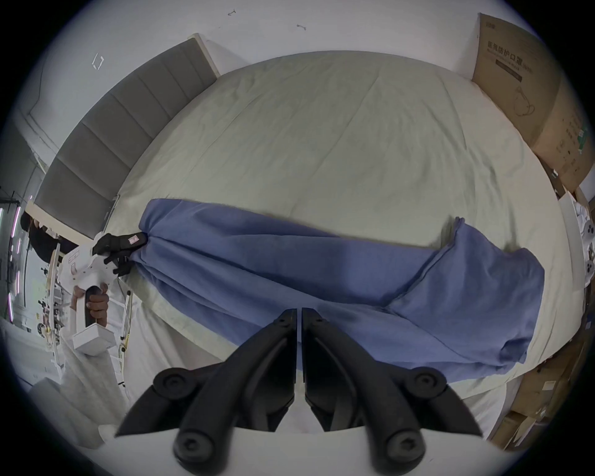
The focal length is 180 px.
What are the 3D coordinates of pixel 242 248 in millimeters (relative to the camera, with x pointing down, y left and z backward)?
(11, 60, -188)

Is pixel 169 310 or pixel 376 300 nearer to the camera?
pixel 376 300

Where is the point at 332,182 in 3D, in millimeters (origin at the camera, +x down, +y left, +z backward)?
(-72, -45, -215)

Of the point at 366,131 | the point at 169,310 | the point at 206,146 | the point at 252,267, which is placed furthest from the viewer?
the point at 206,146

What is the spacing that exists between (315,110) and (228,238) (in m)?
0.292

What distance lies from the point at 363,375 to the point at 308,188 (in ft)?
0.676

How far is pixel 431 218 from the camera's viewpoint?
16.9cm

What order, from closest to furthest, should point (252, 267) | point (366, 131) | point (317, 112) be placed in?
point (252, 267)
point (366, 131)
point (317, 112)

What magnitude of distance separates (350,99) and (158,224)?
1.494 ft

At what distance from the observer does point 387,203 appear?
188 mm

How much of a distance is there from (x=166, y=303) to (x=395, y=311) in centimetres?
29.7

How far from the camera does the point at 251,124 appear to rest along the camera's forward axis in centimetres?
31.3

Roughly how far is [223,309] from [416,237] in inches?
8.75

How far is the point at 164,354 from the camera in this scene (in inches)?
7.65

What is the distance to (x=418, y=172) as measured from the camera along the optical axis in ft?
0.632

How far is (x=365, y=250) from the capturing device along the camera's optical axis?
167 millimetres

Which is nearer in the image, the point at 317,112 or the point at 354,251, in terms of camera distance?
the point at 354,251

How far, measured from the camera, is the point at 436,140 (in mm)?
206

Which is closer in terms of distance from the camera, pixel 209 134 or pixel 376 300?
pixel 376 300

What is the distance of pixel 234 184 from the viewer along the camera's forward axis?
0.253m

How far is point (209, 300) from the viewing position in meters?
0.172

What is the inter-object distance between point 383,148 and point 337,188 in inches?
4.15

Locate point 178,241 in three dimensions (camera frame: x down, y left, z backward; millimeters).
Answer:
(5, 178, -226)
